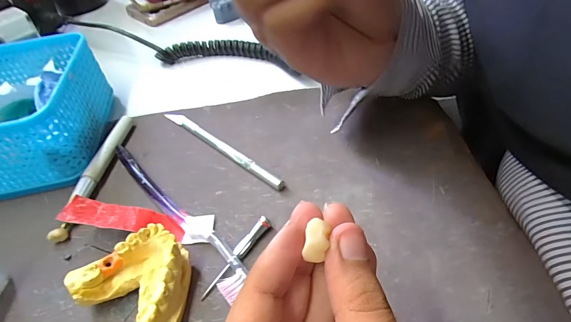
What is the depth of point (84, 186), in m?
0.257
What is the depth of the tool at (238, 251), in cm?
20.8
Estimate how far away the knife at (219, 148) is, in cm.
27.6
